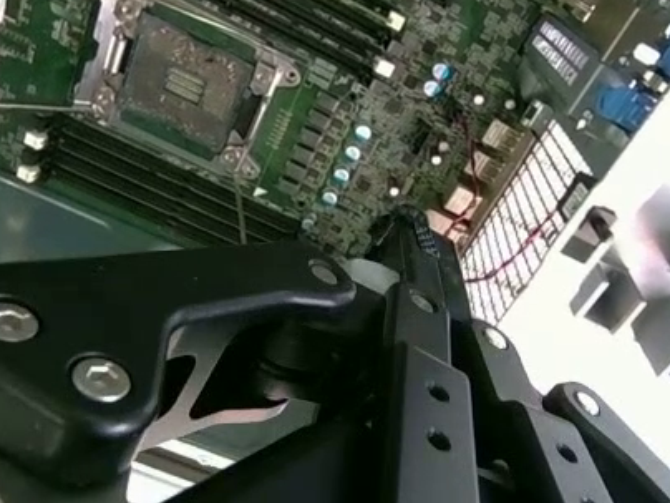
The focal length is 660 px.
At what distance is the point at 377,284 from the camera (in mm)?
134

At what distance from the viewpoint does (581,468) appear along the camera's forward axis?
3.54 inches

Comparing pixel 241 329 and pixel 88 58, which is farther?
pixel 88 58

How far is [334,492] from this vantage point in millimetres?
77

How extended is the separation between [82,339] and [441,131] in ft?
0.95

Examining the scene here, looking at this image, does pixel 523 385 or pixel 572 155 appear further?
pixel 572 155

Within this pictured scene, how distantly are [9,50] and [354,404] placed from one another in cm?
32.2

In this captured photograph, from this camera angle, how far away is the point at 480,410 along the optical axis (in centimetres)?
10.9

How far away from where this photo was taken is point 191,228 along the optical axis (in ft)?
1.26

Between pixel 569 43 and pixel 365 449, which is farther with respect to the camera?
pixel 569 43

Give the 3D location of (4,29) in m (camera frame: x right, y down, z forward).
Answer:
(-0.165, -0.111, 0.343)

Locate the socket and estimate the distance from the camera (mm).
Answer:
(178, 72), 342 mm

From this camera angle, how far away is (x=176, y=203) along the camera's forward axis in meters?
0.38

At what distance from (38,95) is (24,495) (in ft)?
1.08

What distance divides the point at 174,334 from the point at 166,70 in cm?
28.0

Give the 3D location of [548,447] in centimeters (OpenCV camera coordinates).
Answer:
(3.1, 2.8, 9.1)

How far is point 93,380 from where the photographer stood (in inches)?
2.92

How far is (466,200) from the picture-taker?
332 millimetres
